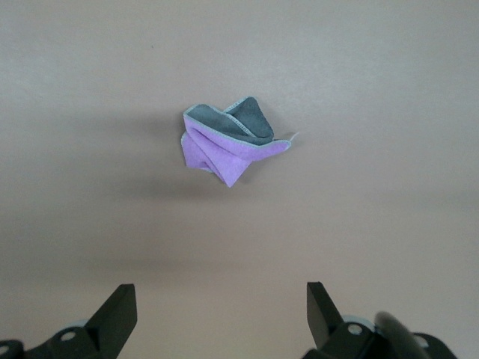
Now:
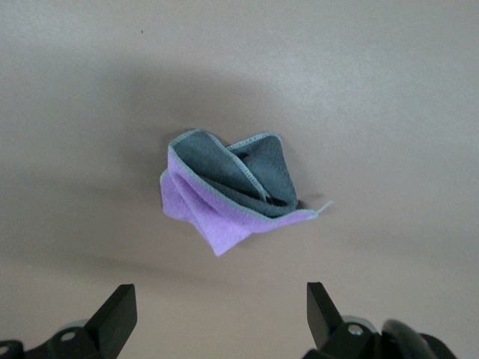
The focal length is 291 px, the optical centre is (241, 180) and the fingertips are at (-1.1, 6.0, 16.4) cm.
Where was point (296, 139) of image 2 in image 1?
[266, 96]
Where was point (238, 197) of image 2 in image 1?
[234, 135]
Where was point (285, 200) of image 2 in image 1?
[266, 135]
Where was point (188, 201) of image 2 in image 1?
[203, 147]
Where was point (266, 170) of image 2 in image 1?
[250, 119]
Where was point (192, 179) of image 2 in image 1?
[203, 128]
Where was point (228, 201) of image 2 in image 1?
[228, 138]
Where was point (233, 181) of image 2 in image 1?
[229, 129]
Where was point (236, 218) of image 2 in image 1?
[235, 149]
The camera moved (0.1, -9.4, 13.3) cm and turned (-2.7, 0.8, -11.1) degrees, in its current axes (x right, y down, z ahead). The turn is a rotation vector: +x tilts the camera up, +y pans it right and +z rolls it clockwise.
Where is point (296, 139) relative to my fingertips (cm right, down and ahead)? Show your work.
In image 1: (266, 96)
Lens distortion: small
Corrected for the turn = (266, 96) rotated by (2.7, -0.8, 11.1) degrees = (280, 87)
Disparity in y = 87 − 139 = -52 px
Pixels from centre = 87 − 180 = -93 px
Depth = (focal length × move down − pixels from centre × move ahead) ÷ disparity = (291 × (-9.4) − (-93) × 13.3) ÷ (-52) = (-2735.4 − (-1236.9)) ÷ (-52) = -1498.5 ÷ (-52) = 28.8 cm
Right of the camera = (x − centre x) × depth ÷ focal length = (296 − 241) × 28.8 ÷ 291 = 5.4 cm
Down from the camera = (y − centre y) × depth ÷ focal length = (139 − 180) × 28.8 ÷ 291 = -4.1 cm
Offset = (right, down, depth) − fingertips = (5.4, -4.1, 28.8) − (-1.1, 6.0, 16.4) = (6.5, -10.1, 12.4) cm
Would closing now pinch that exact spot? no
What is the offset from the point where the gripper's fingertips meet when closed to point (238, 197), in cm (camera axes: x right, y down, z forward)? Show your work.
In image 1: (234, 135)
Lens distortion: small
Corrected for the turn = (234, 135) rotated by (2.7, -0.8, 11.1) degrees = (240, 120)
Disparity in y = 120 − 197 = -77 px
Pixels from centre = 120 − 180 = -60 px
Depth = (focal length × move down − pixels from centre × move ahead) ÷ disparity = (291 × (-9.4) − (-60) × 13.3) ÷ (-77) = (-2735.4 − (-798)) ÷ (-77) = -1937.4 ÷ (-77) = 25.2 cm
Right of the camera = (x − centre x) × depth ÷ focal length = (238 − 241) × 25.2 ÷ 291 = -0.3 cm
Down from the camera = (y − centre y) × depth ÷ focal length = (197 − 180) × 25.2 ÷ 291 = 1.5 cm
Offset = (right, down, depth) − fingertips = (-0.3, 1.5, 25.2) − (-1.1, 6.0, 16.4) = (0.8, -4.5, 8.8) cm
Would closing now pinch that exact spot? no
